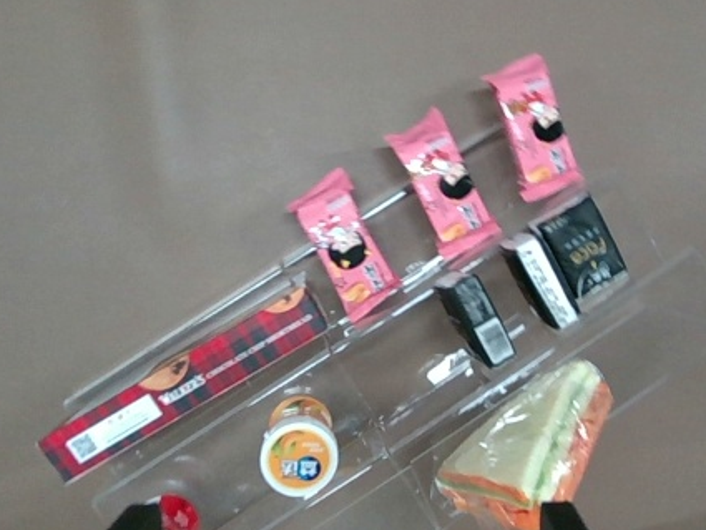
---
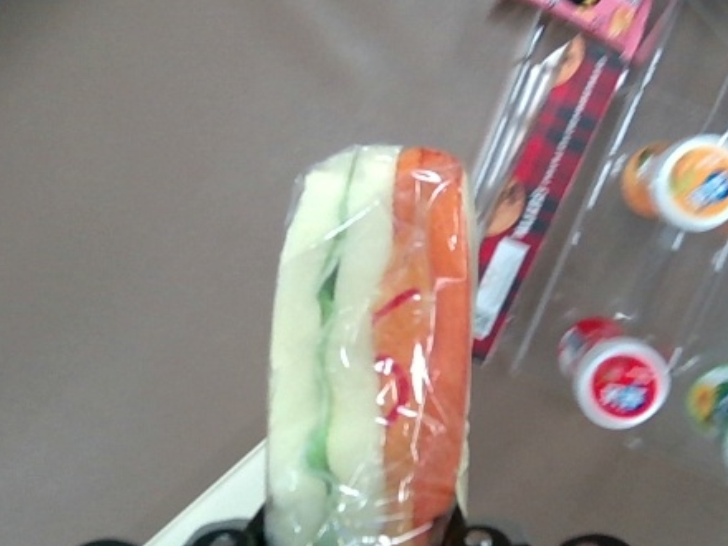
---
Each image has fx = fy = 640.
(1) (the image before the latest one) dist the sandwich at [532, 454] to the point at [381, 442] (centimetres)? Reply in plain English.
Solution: Measured point to point, the sandwich at [532, 454] and the point at [381, 442] are 24.8 centimeters apart.
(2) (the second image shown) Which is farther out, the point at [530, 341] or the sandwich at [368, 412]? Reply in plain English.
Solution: Between the point at [530, 341] and the sandwich at [368, 412], the more distant from the lens is the point at [530, 341].
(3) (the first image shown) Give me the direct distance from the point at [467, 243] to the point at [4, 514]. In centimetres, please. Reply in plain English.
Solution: The direct distance between the point at [467, 243] and the point at [4, 514] works out to 49.7 centimeters.
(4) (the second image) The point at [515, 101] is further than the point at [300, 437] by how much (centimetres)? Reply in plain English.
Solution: The point at [515, 101] is farther from the camera than the point at [300, 437] by 40.1 centimeters.
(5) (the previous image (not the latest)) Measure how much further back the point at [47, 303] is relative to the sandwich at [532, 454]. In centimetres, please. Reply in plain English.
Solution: The camera's distance to the point at [47, 303] is greater than its distance to the sandwich at [532, 454] by 21.2 centimeters.
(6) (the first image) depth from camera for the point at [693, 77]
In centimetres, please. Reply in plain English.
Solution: The distance between the camera and the point at [693, 77] comes out to 62.7 centimeters.
